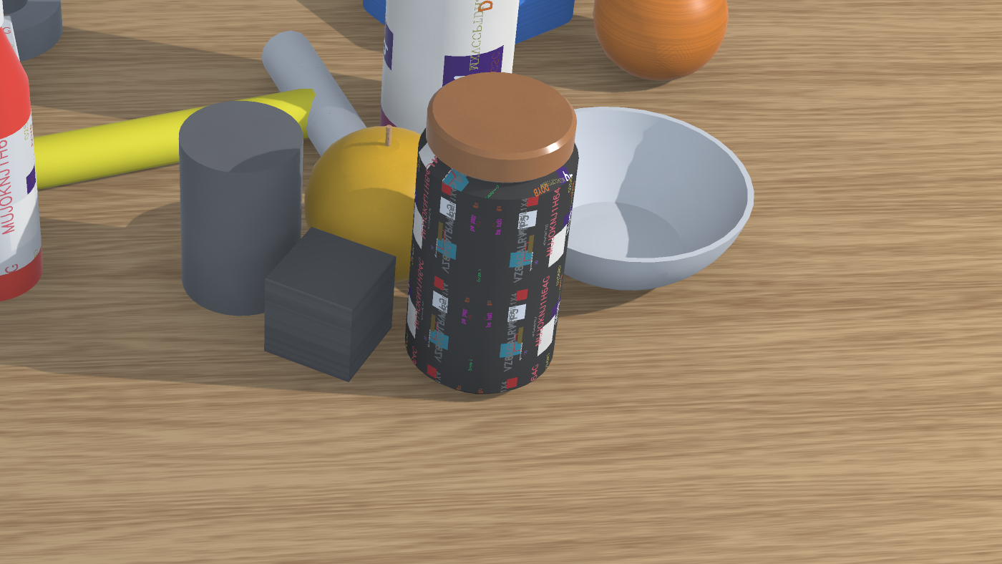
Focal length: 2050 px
Q: Report the depth value at the surface at (554, 202). No need to be exact. Reply in plain English.
A: In camera coordinates, the surface at (554, 202) has a depth of 0.84m.
Q: Report the depth value at the bowl at pixel (650, 200). No need to be exact. Reply in plain English.
A: In camera coordinates, the bowl at pixel (650, 200) has a depth of 1.01m.
Q: Report the depth value at the block at pixel (329, 303). No need to be exact. Reply in plain English.
A: In camera coordinates, the block at pixel (329, 303) has a depth of 0.88m.
Q: Report the depth value at the cylinder at pixel (237, 202). No need to be exact. Reply in plain English.
A: In camera coordinates, the cylinder at pixel (237, 202) has a depth of 0.89m.
Q: Report the depth value at the surface at (474, 86). No need to be exact. Reply in plain English.
A: In camera coordinates, the surface at (474, 86) has a depth of 0.85m.
